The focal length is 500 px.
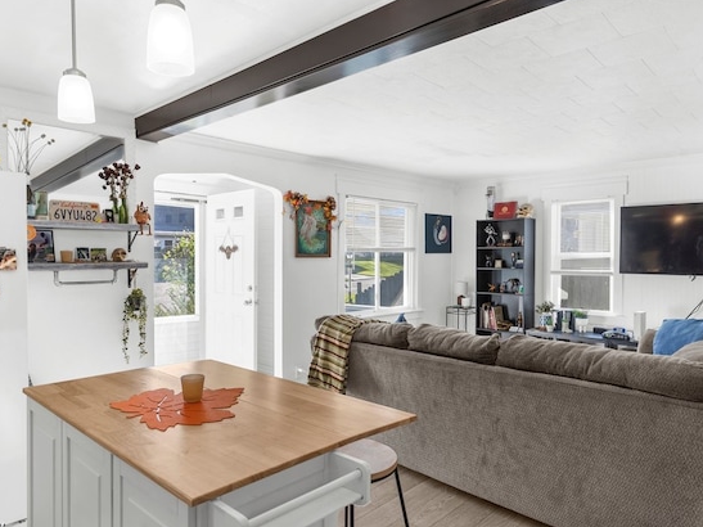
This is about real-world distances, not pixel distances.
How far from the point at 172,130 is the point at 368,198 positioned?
9.19 feet

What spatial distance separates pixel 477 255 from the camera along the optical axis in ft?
21.0

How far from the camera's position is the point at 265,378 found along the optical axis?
7.03 ft

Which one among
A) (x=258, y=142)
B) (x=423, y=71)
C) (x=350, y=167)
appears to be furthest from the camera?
(x=350, y=167)

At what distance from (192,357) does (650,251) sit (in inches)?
199

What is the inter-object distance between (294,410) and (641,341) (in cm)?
369

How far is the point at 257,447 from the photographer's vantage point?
4.43 ft

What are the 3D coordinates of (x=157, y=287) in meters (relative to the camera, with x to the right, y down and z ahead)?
(-2.17, 0.27, 5.55)

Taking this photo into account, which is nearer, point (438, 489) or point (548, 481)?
point (548, 481)

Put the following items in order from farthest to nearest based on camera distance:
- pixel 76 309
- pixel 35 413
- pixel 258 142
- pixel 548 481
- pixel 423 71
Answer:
pixel 258 142
pixel 76 309
pixel 423 71
pixel 548 481
pixel 35 413

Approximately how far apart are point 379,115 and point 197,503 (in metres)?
3.08

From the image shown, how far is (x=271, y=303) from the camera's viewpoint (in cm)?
500

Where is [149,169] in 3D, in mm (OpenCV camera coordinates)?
(-1533, -717, 3773)

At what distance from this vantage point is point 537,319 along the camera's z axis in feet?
19.9

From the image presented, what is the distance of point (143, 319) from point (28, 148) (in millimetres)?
1355

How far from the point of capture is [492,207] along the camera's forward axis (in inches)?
250

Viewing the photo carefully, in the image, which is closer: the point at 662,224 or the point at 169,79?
the point at 169,79

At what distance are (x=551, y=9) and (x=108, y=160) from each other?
117 inches

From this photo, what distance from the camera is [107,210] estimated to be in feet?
11.3

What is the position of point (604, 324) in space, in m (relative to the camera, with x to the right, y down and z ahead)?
(2.83, 0.68, 5.62)

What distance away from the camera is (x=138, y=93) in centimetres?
314

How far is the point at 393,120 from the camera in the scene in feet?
12.4
